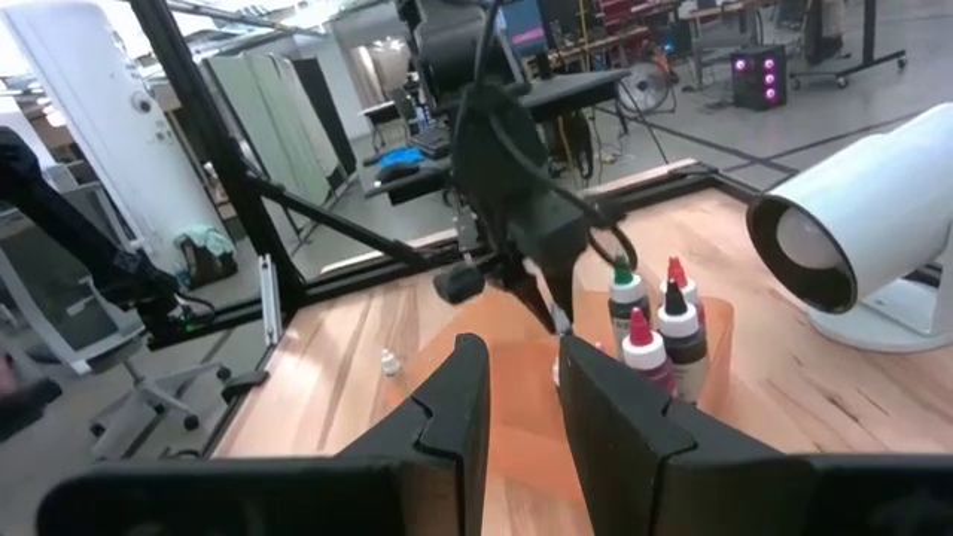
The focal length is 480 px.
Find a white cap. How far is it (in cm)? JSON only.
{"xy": [646, 356], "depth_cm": 31.6}
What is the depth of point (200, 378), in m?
2.575
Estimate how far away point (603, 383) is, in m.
0.081
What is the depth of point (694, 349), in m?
0.342
